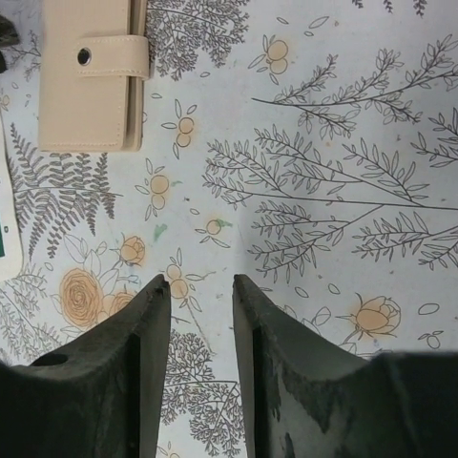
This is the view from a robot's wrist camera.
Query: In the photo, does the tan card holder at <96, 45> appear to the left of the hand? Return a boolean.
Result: True
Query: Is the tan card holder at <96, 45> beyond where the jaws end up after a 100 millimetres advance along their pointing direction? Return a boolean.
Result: True
